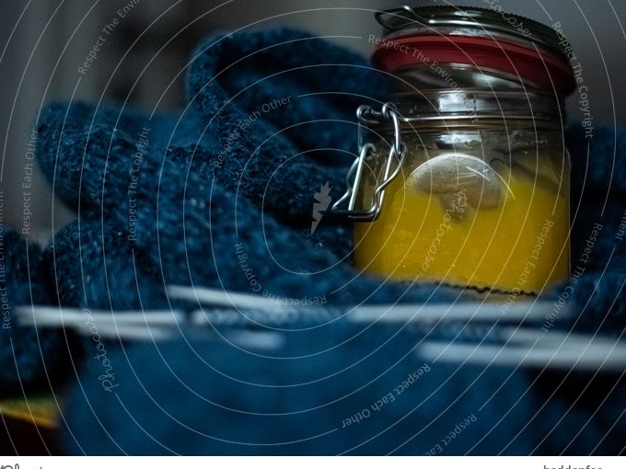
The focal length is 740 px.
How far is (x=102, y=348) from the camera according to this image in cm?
24

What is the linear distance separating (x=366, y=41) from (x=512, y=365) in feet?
0.49

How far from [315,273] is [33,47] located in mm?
135

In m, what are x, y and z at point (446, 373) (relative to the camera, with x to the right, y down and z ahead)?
(0.04, 0.04, 0.23)

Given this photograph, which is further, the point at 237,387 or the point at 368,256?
the point at 368,256

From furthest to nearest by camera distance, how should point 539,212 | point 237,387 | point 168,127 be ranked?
1. point 168,127
2. point 539,212
3. point 237,387

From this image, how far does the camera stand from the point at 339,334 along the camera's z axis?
0.74 ft

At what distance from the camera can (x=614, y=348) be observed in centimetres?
24

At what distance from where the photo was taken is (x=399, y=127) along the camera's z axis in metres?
0.27

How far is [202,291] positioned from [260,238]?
27 millimetres

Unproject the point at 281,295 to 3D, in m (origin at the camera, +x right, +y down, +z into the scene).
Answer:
(-0.01, 0.02, 0.24)

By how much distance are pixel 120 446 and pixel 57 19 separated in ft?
0.50

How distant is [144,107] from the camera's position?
307 mm

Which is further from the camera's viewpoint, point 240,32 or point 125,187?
point 240,32

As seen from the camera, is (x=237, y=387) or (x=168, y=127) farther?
(x=168, y=127)

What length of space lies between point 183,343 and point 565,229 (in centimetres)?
15

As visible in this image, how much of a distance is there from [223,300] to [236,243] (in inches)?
0.8

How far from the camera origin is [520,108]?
27 cm

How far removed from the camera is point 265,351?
231 millimetres

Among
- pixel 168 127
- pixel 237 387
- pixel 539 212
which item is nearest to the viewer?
pixel 237 387

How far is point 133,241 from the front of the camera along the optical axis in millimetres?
251

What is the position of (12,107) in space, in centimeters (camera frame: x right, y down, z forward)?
(-11, -5, 27)

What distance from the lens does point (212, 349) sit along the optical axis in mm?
234
